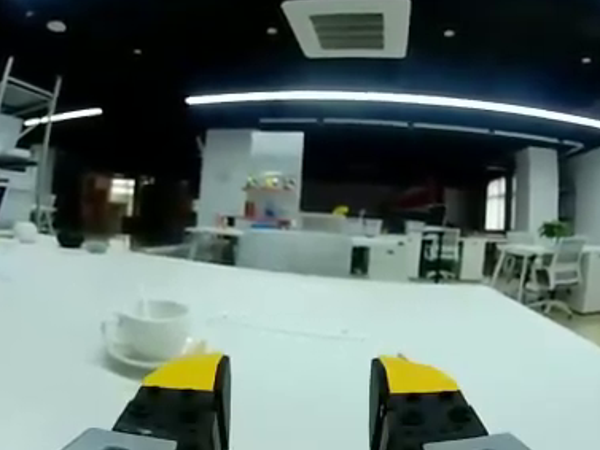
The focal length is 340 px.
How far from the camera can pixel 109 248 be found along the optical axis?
132.1cm

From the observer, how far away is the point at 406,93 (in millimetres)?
3782

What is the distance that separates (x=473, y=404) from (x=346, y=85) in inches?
154.79

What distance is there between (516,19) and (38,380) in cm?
320.1

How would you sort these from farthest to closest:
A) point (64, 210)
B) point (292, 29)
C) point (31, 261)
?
point (64, 210) → point (292, 29) → point (31, 261)

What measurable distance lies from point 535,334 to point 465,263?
525.2cm

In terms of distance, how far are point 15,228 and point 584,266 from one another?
4886mm

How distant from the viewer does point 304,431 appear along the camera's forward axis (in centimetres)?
28.8

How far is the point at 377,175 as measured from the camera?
17.910 ft

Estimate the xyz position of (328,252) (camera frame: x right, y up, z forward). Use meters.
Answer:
(0.112, -0.106, 1.312)

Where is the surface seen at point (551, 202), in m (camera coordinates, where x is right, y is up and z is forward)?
(4.657, 0.322, 4.961)

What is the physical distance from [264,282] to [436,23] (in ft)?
8.34

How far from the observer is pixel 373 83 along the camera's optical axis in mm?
3633

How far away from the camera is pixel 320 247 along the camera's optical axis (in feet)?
4.34

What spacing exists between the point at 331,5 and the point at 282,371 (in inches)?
94.57

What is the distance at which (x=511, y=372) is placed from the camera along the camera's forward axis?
0.39 metres

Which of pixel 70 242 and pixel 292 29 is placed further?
pixel 292 29

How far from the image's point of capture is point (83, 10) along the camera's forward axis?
210.6cm

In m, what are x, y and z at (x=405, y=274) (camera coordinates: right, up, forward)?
(1.036, -0.498, 3.202)

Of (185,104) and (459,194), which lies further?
(459,194)

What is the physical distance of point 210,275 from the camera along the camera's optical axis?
1.04 m

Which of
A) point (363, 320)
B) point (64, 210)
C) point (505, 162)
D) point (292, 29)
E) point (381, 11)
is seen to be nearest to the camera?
point (363, 320)

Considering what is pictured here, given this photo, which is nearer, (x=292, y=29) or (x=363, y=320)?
(x=363, y=320)
